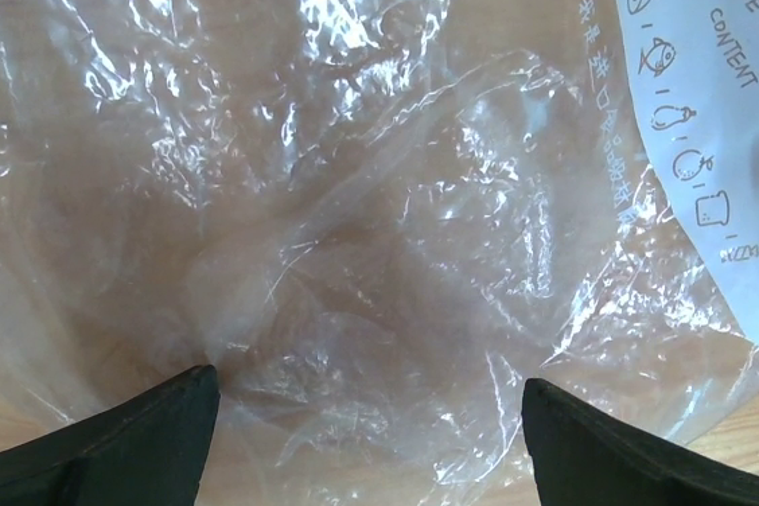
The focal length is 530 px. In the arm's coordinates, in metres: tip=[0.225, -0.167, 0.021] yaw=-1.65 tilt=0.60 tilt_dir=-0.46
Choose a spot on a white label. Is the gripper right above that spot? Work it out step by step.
White label: pixel (708, 73)
Where the gripper would land: (356, 368)
Error right in the picture ≈ 0.105 m
Error up in the picture ≈ 0.089 m
Picture right, in the arm's axes = (cos(yaw), sin(yaw)) = (cos(-1.65), sin(-1.65)) = (-0.079, -0.997)
Picture up, in the arm's axes = (-sin(yaw), cos(yaw)) = (0.997, -0.079)
Move = error right · picture right + error up · picture up = 0.105 · (-0.079, -0.997) + 0.089 · (0.997, -0.079) = (0.080, -0.112) m
New position = tip + move = (0.225, -0.167) + (0.080, -0.112) = (0.305, -0.279) m
Length of the move = √(0.080² + (-0.112)²) = 0.138 m
Lined up (within 0.02 m)? 0.138 ≥ 0.02, so no
